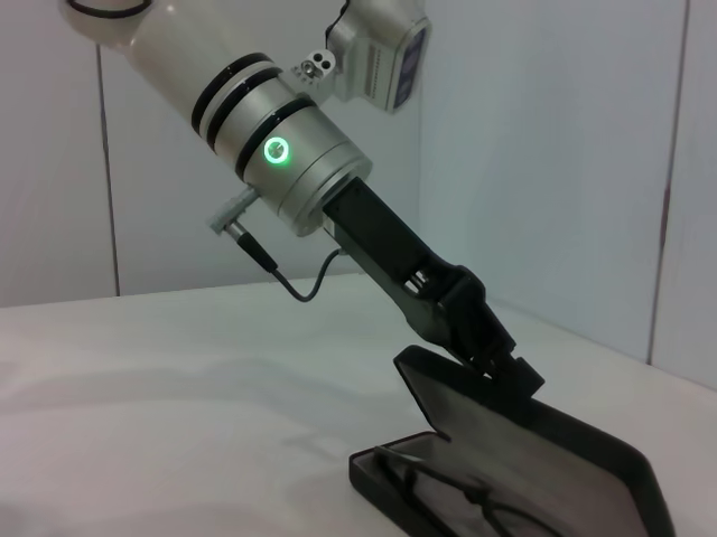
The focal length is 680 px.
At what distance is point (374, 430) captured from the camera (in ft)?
1.609

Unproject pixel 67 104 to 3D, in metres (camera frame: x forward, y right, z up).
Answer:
(0.775, -0.338, 0.188)

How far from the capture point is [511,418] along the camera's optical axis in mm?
325

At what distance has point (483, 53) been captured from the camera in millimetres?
792

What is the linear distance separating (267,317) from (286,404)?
227 mm

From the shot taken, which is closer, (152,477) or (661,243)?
(152,477)

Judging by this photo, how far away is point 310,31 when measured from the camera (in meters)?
0.854

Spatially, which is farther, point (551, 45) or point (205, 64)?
point (551, 45)

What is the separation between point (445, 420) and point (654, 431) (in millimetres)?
214

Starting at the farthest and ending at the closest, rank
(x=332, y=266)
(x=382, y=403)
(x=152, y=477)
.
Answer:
(x=332, y=266) > (x=382, y=403) > (x=152, y=477)

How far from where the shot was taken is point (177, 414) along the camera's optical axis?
1.668ft

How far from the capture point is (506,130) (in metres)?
0.770

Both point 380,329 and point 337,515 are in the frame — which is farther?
point 380,329

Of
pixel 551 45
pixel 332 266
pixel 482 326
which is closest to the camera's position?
pixel 482 326

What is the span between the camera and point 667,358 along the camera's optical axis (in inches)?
23.95

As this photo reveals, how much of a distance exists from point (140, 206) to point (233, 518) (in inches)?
21.28

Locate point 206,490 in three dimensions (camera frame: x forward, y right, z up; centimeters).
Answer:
(40.9, -9.6, -13.2)

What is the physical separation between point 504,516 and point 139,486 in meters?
0.217

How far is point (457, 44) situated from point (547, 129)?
0.643ft

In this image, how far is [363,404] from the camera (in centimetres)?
53.3

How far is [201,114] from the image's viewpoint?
14.12 inches

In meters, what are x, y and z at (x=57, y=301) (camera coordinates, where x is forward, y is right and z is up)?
(0.833, -0.375, -0.038)

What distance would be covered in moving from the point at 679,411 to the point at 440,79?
0.514 m
